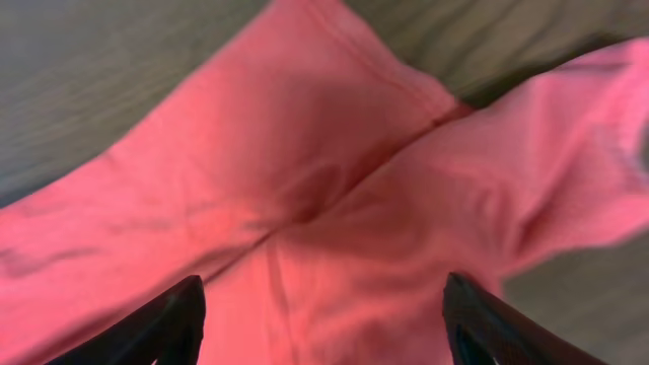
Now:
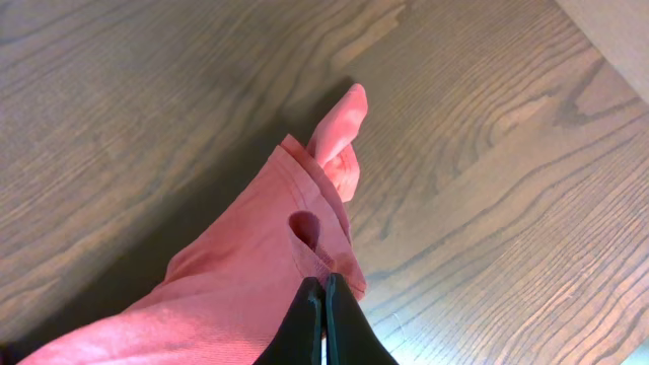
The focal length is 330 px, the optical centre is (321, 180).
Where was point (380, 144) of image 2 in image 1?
out of view
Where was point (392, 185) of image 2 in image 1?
out of view
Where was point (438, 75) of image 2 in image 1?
out of view
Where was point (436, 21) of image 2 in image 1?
out of view
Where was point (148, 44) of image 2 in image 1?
out of view
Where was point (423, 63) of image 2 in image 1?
out of view
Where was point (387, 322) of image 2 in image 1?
out of view
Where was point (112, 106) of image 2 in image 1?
out of view
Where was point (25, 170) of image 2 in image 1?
[83, 67]
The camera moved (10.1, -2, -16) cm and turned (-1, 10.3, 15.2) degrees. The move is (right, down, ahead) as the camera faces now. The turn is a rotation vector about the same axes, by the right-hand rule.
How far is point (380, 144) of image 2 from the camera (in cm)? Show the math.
In image 1: out of view, so can't triangulate
Depth by eye ≈ 36.8 cm
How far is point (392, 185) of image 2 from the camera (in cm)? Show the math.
In image 1: out of view, so can't triangulate
Depth by eye ≈ 36.4 cm
